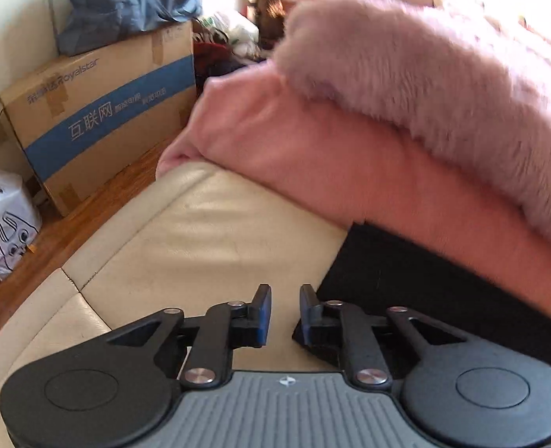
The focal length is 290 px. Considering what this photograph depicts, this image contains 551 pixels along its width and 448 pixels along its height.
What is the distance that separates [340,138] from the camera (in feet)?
0.813

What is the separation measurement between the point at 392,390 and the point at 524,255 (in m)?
0.227

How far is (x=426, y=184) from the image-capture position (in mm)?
216

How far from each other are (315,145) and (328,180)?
3.7cm

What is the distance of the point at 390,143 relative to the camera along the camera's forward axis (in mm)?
233

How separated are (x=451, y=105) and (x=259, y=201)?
17.4cm

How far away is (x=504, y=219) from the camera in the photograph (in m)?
0.192

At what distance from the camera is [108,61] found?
63.0 centimetres

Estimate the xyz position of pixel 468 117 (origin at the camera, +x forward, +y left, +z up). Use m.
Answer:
(0.174, -0.145, 0.080)

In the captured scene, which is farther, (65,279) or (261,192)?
(261,192)

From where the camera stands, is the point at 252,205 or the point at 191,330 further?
the point at 252,205

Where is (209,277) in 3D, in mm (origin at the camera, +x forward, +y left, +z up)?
(190, 44, -35)

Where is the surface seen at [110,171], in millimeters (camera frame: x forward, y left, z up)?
(816, 530, 167)

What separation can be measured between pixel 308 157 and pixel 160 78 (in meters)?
0.802

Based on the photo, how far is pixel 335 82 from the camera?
237 millimetres

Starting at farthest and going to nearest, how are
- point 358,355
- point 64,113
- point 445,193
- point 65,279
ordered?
1. point 64,113
2. point 445,193
3. point 65,279
4. point 358,355

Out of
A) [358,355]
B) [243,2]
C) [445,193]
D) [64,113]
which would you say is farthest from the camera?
[243,2]

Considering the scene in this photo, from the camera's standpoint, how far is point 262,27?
1003mm

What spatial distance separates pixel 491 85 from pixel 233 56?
3.257 ft

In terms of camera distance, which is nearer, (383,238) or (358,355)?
(358,355)

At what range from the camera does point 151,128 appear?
88.4cm

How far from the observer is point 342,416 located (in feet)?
0.155

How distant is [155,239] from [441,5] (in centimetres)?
190.3
